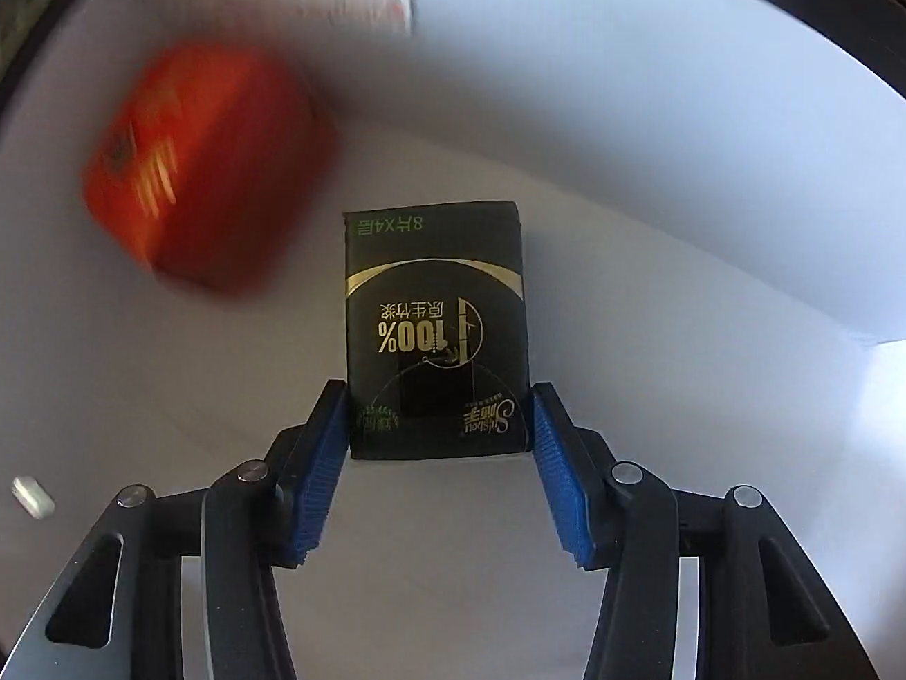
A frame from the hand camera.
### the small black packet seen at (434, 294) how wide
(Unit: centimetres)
4.5 cm

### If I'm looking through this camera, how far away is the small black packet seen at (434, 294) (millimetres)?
Approximately 108 mm.

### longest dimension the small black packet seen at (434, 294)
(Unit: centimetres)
It's about 6.4 cm long.

